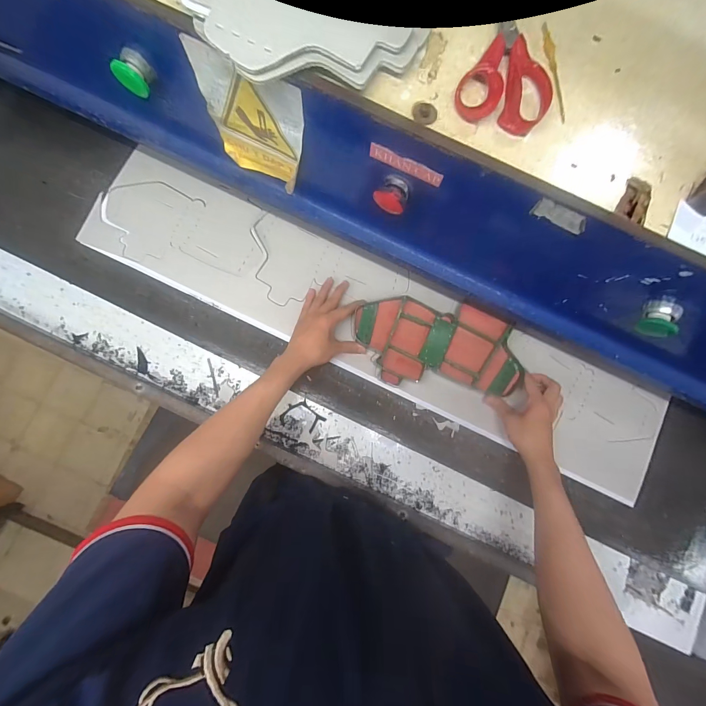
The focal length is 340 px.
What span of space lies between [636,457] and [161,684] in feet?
2.408

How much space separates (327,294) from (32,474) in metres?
1.752

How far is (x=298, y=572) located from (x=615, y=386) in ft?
2.070

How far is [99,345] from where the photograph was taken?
61.3 centimetres

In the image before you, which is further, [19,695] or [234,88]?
[234,88]

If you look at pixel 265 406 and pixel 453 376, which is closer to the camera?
pixel 265 406

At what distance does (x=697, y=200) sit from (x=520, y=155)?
0.164m

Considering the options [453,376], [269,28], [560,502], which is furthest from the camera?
[453,376]

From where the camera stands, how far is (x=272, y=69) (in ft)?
0.956

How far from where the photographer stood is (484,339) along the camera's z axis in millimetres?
601

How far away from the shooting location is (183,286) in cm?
60.5

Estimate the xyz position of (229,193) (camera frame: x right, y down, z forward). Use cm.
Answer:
(-23.1, -29.7, 63.7)

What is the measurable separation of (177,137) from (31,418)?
65.48 inches

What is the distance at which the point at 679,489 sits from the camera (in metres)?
0.602

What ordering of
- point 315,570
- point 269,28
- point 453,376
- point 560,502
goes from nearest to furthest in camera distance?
1. point 315,570
2. point 269,28
3. point 560,502
4. point 453,376

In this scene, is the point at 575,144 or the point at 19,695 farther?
the point at 575,144

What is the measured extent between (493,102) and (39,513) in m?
2.101

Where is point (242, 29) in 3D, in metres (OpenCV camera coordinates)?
(-0.095, -0.276, 0.291)

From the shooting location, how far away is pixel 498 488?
61.3cm

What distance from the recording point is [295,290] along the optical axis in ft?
2.027

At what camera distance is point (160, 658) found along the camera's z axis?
0.596 ft

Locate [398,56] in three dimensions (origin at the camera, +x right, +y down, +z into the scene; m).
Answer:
(0.041, -0.267, 0.307)

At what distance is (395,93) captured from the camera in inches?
12.62
